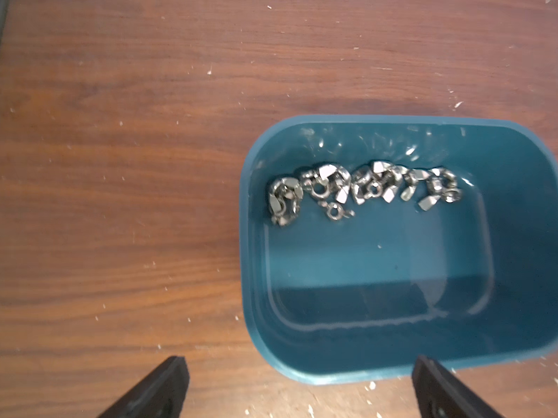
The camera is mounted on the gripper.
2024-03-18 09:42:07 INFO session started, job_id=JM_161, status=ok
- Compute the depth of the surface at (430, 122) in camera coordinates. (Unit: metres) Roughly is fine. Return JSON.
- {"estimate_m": 0.17}
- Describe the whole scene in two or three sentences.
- The camera looks down at a wooden surface with reddish-brown grain. A rounded blue-teal container sits toward the right, with silver wing nuts gathered along the far side of its floor. Two dark gripper fingers reach in from the bottom edge of the view.
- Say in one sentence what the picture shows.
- A blue-teal plastic bin holding some small shiny metal wing nuts sits on a brown wooden surface, with dark gripper tips at the bottom edge.
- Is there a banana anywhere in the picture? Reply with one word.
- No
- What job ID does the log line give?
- JM_161
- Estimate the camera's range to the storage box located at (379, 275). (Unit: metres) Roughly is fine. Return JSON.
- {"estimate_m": 0.21}
